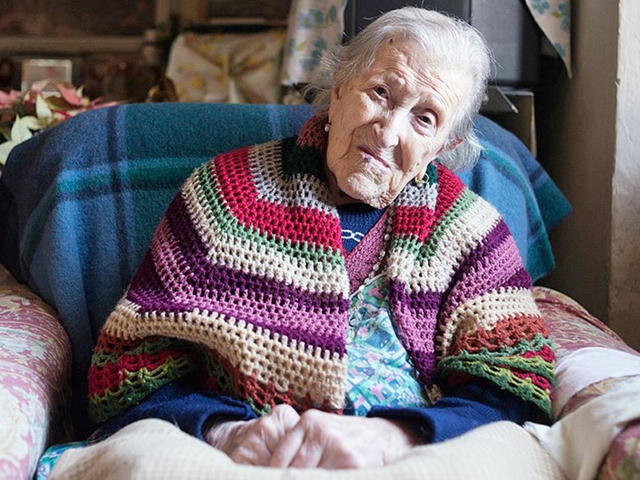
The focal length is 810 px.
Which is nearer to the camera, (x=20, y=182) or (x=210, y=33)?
(x=20, y=182)

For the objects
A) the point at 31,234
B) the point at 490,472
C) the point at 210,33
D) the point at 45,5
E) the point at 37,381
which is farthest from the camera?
the point at 45,5

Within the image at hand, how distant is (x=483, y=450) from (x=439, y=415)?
166 mm

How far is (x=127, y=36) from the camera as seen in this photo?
4.24 m

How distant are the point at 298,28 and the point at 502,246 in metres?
1.32

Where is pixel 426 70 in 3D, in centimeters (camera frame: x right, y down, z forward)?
(17, -27, 129)

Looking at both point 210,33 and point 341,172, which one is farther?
point 210,33

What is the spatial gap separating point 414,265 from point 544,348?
0.24 metres

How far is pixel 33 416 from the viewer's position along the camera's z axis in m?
1.13

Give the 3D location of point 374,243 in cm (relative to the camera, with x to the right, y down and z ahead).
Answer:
(9, 1, 138)

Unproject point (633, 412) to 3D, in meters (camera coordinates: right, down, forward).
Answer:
(0.39, 0.22, 1.02)

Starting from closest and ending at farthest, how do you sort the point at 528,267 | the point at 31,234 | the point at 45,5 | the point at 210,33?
the point at 31,234 < the point at 528,267 < the point at 210,33 < the point at 45,5

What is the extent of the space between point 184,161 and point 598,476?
0.96m

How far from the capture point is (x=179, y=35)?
134 inches

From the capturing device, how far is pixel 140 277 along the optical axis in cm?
130

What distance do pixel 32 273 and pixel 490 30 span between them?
4.22 ft

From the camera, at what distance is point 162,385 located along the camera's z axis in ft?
4.00

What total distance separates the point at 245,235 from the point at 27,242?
1.72ft

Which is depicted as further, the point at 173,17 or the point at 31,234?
the point at 173,17

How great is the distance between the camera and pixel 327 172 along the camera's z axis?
1386 mm

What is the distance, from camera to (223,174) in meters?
1.36

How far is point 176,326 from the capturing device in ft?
3.92

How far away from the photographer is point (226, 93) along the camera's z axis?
319cm
